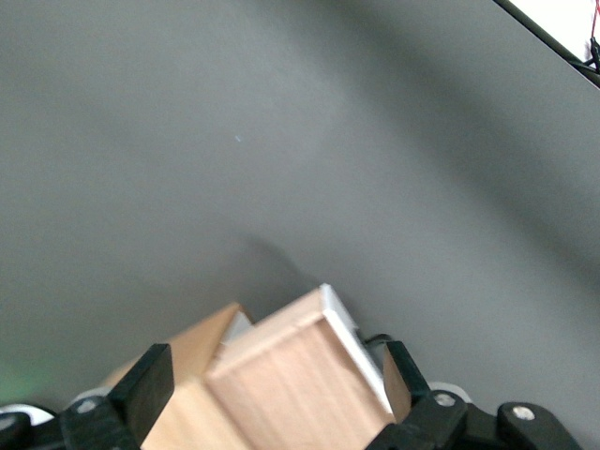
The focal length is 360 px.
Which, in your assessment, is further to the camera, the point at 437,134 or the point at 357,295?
the point at 357,295

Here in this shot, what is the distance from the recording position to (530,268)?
0.541 metres

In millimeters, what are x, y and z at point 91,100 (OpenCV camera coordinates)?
(-311, -188, 529)

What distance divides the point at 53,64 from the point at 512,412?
0.661 metres

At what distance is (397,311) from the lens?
56.9 centimetres

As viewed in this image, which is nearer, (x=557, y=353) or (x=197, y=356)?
(x=197, y=356)

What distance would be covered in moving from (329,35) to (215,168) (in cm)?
24.6

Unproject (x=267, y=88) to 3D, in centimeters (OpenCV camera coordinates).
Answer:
(-5.0, -19.8, 51.2)

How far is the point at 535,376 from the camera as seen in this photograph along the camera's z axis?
57.7cm

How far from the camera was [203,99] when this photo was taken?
0.519m

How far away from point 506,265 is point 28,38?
77.2cm

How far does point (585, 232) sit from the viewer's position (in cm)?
52.5

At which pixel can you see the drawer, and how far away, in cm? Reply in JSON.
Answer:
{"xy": [300, 375], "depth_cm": 45.9}

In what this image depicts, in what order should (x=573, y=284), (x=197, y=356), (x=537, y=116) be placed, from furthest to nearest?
(x=573, y=284) → (x=537, y=116) → (x=197, y=356)

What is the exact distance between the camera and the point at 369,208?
1.765 ft

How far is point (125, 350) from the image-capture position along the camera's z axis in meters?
0.611

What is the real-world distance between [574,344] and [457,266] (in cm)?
22.5

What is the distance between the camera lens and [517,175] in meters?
0.515
